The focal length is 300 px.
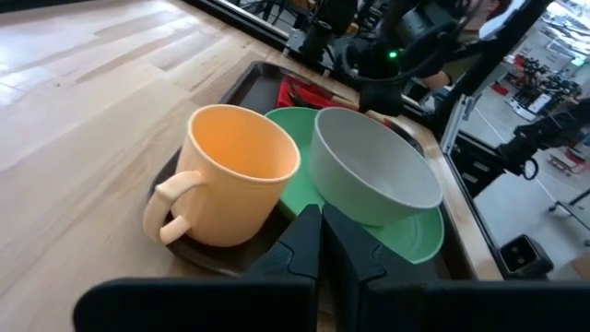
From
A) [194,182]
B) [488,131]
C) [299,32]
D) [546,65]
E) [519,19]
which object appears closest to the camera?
[194,182]

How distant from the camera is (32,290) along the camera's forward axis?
0.580 feet

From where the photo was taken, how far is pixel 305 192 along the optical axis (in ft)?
1.128

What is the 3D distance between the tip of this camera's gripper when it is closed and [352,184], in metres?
0.192

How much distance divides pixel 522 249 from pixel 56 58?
0.634 metres

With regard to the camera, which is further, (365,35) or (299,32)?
(299,32)

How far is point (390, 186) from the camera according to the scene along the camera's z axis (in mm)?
406

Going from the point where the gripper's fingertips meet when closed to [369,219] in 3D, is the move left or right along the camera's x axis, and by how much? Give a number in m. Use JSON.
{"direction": "right", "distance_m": 0.071}

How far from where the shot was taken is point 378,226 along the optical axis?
13.94 inches

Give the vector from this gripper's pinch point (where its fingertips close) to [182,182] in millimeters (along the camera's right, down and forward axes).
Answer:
(-81, -11, 75)

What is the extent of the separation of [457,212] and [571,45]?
16.329 ft

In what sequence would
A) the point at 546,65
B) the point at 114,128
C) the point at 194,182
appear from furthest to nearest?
the point at 546,65 > the point at 114,128 > the point at 194,182

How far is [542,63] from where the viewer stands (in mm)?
4069

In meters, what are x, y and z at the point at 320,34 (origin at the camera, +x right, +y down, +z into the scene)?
(0.054, -0.306, 0.680)

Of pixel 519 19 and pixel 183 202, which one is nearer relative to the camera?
pixel 183 202

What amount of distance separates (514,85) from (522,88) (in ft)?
0.368

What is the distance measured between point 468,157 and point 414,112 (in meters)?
0.201

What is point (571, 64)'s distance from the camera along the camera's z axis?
12.655ft

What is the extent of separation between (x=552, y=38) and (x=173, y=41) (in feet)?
17.264

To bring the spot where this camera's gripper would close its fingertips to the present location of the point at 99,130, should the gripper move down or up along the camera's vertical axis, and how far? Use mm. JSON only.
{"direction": "up", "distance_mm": 56}

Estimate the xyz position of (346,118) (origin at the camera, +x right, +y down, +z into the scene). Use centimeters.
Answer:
(6.8, -6.9, 41.2)

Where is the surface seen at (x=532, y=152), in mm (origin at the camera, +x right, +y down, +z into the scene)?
(602, -41, 754)

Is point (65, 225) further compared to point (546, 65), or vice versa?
point (546, 65)

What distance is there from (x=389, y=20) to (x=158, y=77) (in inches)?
12.98

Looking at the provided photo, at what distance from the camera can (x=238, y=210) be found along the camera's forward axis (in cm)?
22.2

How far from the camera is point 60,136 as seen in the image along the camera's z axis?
0.265 metres

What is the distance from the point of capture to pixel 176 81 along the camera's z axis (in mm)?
418
